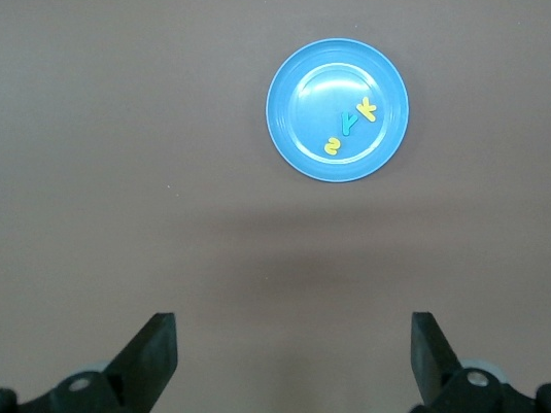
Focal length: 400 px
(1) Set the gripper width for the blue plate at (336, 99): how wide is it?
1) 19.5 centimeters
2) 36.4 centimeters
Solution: 1)
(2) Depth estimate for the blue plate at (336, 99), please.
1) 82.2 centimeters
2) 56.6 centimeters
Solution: 2)
